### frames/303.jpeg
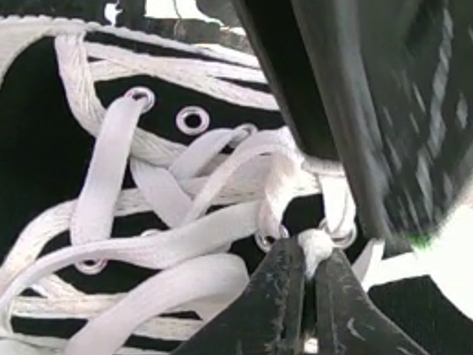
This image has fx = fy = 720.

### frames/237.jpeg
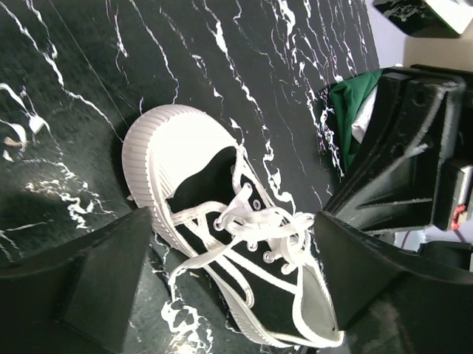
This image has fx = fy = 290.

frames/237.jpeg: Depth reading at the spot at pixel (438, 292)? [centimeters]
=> Somewhere near 5.7 cm.
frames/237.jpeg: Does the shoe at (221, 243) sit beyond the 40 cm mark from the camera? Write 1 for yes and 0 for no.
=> 0
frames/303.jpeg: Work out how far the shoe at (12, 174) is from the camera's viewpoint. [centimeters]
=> 19.1 cm, roughly.
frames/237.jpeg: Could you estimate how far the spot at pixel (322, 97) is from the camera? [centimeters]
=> Somewhere near 40.1 cm.
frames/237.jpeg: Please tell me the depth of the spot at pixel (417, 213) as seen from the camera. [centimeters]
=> The camera is 20.0 cm from the spot at pixel (417, 213).
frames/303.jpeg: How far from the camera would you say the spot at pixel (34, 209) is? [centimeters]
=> The camera is 18.6 cm from the spot at pixel (34, 209).
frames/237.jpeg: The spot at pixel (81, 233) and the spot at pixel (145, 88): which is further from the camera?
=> The spot at pixel (145, 88) is further.
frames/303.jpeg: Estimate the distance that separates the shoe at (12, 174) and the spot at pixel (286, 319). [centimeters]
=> roughly 10.8 cm
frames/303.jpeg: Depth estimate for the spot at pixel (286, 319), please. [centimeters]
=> Approximately 10.7 cm.
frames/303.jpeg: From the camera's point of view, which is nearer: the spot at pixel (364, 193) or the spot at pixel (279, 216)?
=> Should be the spot at pixel (364, 193).
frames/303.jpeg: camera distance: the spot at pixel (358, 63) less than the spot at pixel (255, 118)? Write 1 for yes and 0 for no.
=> 1
